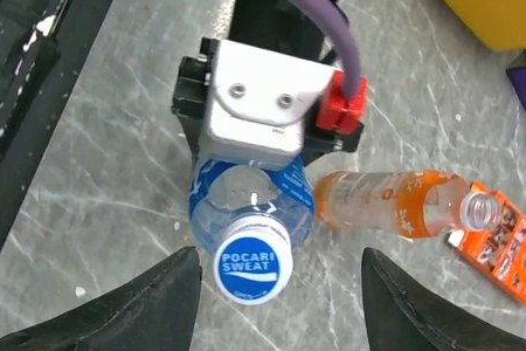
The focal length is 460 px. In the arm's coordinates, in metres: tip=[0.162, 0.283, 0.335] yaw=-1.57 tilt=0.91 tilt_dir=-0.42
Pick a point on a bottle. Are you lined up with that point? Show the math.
Bottle: pixel (412, 204)
Where the gripper would land, going straight down: (239, 242)
Error right in the picture ≈ 0.193 m
Error up in the picture ≈ 0.000 m
Picture right, in the arm's axes = (cos(yaw), sin(yaw)) = (cos(-1.57), sin(-1.57)) = (0.001, -1.000)
Picture up, in the arm's axes = (-sin(yaw), cos(yaw)) = (1.000, 0.001)
Move = error right × picture right + error up × picture up = 0.193 × (0.001, -1.000) + 0.000 × (1.000, 0.001) = (0.000, -0.193) m
New position = tip + move = (0.162, 0.283) + (0.000, -0.193) = (0.162, 0.090) m
Distance to move = √(0.000² + (-0.193)²) = 0.193 m
Lined up (within 0.02 m)? 0.193 ≥ 0.02, so no
